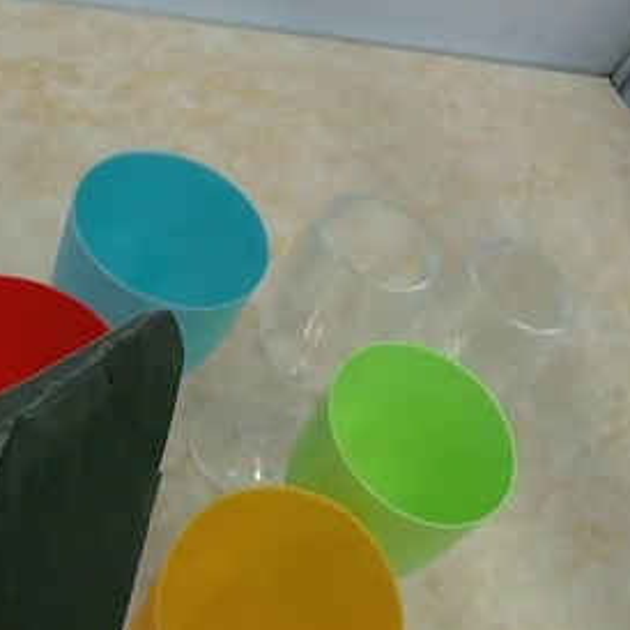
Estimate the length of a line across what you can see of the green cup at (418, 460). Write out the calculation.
Real size: about 8.2 cm
Opposite edges: (332, 387), (486, 518)
Apparent size = sqrt((486 - 332)^2 + (518 - 387)^2) = 202 px
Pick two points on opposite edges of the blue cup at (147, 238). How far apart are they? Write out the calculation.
Real size: about 8.2 cm
Opposite edges: (76, 191), (244, 303)
Apparent size = sqrt((244 - 76)^2 + (303 - 191)^2) = 202 px
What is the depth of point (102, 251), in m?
0.41
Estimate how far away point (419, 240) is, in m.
0.41
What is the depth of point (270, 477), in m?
0.50
